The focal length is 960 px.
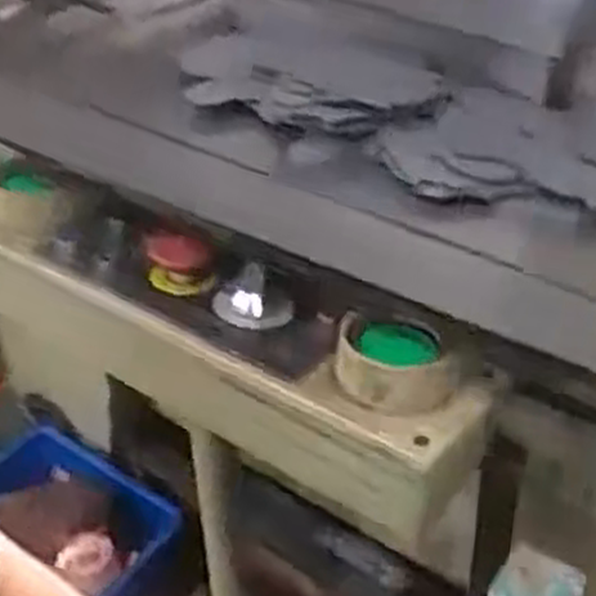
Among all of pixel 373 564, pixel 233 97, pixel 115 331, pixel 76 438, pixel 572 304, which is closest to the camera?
pixel 572 304

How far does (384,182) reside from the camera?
2.778ft

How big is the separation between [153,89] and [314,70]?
0.198 m

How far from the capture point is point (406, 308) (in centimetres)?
77.8

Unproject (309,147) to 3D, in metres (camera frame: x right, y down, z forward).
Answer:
(0.011, -0.139, 0.881)

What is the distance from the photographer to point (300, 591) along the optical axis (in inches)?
52.43

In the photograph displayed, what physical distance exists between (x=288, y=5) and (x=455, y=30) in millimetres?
194

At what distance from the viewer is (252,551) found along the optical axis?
136.0 cm

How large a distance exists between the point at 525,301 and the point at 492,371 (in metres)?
0.066

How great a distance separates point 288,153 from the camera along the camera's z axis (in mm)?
884

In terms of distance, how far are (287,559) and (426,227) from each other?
2.333 feet

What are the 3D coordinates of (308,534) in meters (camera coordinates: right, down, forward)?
(0.015, 0.342, 1.394)

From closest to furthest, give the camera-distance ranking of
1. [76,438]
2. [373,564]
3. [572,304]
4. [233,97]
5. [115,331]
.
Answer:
[572,304] < [115,331] < [233,97] < [373,564] < [76,438]

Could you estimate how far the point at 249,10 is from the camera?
108.7 cm

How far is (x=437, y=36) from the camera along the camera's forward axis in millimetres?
948

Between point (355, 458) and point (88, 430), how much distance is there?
909 mm

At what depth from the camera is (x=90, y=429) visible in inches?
61.00

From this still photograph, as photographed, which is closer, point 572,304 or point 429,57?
point 572,304

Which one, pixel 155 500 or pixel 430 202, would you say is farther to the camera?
pixel 155 500

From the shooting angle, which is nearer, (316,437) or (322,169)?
(316,437)

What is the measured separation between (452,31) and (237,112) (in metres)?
0.227

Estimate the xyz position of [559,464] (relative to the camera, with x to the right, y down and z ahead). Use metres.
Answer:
(0.235, 0.149, 0.855)

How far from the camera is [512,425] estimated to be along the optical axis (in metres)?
0.841
